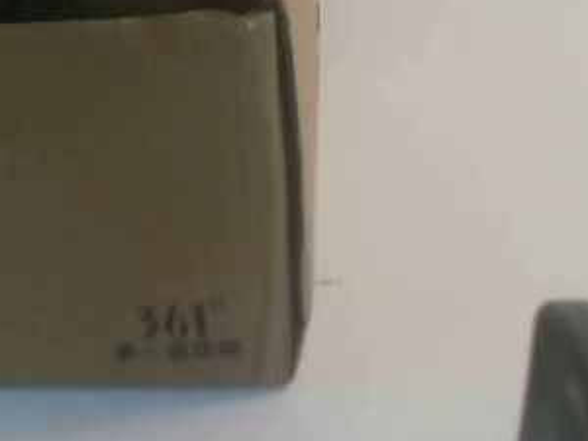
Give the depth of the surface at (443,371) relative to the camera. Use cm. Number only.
36.1
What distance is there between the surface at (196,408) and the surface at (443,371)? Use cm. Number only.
7.4
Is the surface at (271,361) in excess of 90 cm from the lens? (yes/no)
No
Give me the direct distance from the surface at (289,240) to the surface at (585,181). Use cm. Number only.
15.8
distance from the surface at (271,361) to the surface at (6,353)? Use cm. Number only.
7.9
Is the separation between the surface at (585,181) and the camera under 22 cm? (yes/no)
No
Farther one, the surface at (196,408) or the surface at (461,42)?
surface at (461,42)
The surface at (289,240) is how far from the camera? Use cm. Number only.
32.5
